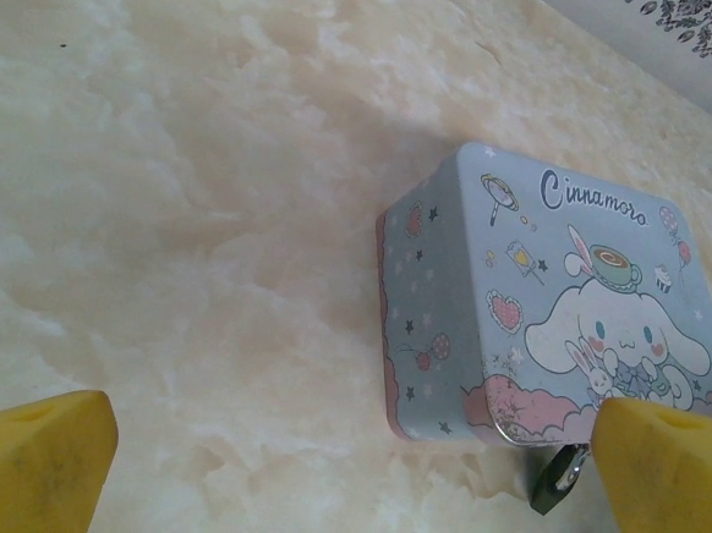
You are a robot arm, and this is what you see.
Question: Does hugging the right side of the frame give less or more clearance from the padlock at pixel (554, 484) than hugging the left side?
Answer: less

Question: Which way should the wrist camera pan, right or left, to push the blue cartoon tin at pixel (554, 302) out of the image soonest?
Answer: left

